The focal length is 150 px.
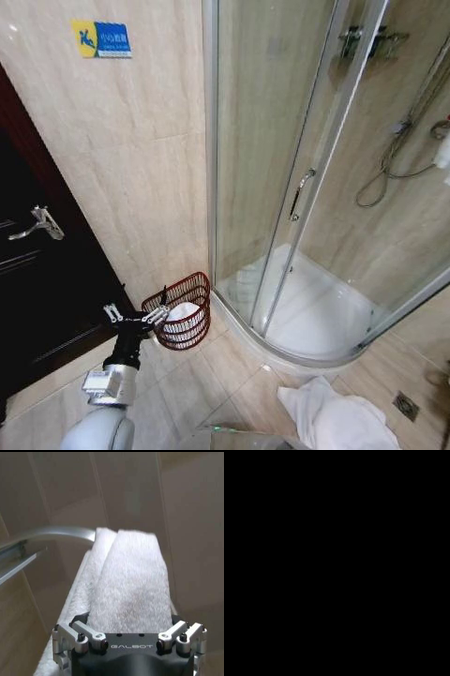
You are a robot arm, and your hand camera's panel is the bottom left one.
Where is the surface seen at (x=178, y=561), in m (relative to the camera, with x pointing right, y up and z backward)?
(0.366, 0.013, -0.821)

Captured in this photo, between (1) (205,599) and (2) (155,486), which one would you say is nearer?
(2) (155,486)

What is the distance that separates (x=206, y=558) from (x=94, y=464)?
68.6 centimetres

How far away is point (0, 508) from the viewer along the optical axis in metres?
0.89

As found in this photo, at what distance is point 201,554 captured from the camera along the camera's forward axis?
79.4 centimetres

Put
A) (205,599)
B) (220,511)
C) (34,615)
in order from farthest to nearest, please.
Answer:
(34,615) → (205,599) → (220,511)

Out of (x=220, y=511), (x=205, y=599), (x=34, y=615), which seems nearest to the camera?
(x=220, y=511)

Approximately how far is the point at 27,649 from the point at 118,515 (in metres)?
0.79

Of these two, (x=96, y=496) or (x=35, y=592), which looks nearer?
(x=96, y=496)

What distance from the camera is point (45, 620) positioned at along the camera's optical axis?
1.03 meters

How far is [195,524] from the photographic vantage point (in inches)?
29.76

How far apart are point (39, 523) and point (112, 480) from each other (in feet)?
1.49

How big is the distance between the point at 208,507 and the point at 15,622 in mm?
1121

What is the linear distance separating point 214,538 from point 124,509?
480 millimetres

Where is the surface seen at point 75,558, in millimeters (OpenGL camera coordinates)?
(-205, 25, -870)

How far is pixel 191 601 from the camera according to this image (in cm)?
87.7

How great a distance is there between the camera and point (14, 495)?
0.85 meters

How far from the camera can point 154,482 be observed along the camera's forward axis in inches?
28.68

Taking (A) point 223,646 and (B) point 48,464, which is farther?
(A) point 223,646

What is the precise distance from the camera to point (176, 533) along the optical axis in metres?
0.78

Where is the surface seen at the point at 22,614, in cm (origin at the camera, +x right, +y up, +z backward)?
(-52.9, -22.5, -92.9)

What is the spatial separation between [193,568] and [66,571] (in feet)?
2.36

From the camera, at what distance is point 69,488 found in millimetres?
797
